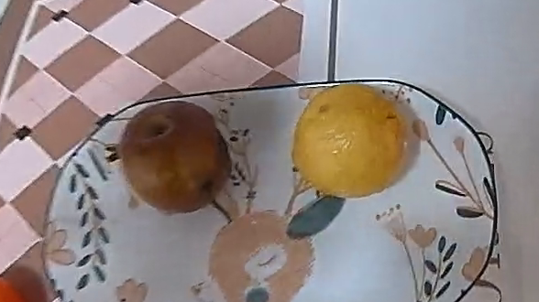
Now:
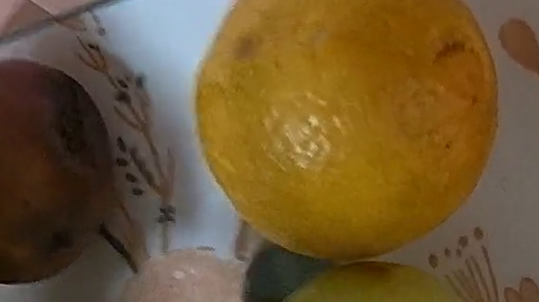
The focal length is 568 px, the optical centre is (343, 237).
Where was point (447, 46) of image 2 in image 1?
[390, 115]
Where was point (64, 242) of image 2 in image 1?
[209, 190]
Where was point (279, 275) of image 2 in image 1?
[308, 222]
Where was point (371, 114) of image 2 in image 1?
[364, 132]
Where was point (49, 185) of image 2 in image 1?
[212, 160]
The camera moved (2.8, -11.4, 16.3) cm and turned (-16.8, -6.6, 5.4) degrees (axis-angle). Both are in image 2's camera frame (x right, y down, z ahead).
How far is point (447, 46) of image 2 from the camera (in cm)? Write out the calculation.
Match in image 1: (390, 115)
Lens distortion: too large to triangulate
Depth ≈ 9.0 cm
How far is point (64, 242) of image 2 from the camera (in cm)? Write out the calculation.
Match in image 1: (209, 190)
Lens distortion: too large to triangulate
Depth ≈ 14.0 cm
